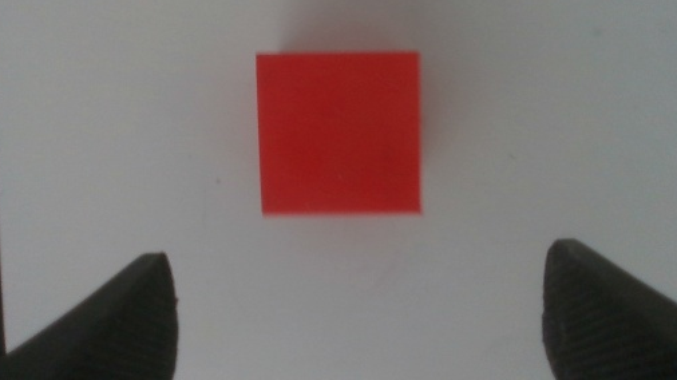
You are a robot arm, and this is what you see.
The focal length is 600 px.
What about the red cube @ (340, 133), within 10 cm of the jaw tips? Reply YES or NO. YES
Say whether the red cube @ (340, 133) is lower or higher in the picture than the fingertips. higher
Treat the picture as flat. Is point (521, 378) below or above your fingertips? below
